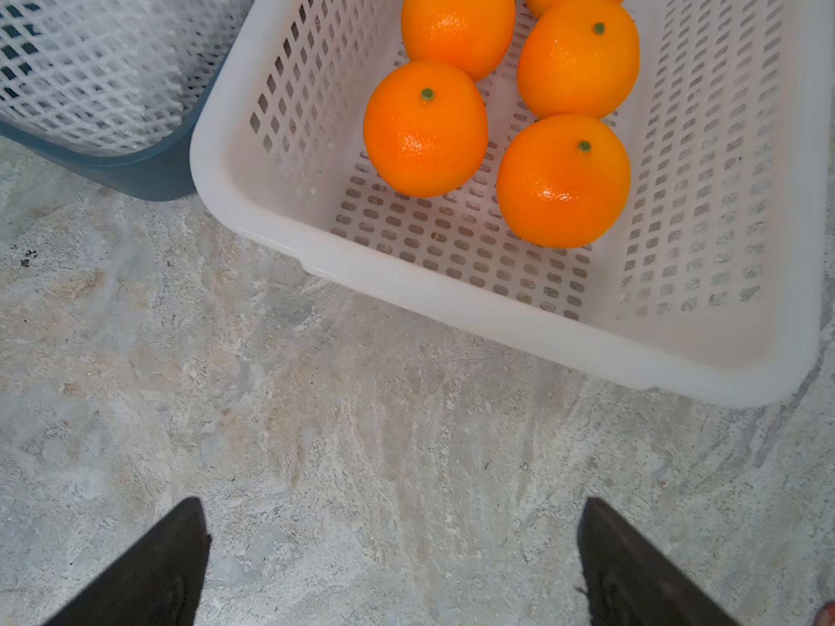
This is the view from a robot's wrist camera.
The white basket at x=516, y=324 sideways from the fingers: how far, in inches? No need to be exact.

2 inches to the right, more or less.

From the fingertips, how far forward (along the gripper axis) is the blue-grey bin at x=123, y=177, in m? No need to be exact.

0.17 metres forward.

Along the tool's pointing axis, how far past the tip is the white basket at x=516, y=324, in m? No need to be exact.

0.08 metres more.

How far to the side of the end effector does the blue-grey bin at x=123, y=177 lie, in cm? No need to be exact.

Roughly 15 centimetres to the left.

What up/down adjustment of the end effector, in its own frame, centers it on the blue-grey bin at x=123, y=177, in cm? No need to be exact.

Move the gripper 3 centimetres up.

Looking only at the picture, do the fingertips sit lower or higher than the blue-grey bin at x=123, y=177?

The fingertips are lower in the picture.

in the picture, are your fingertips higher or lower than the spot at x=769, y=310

The fingertips are lower in the picture.

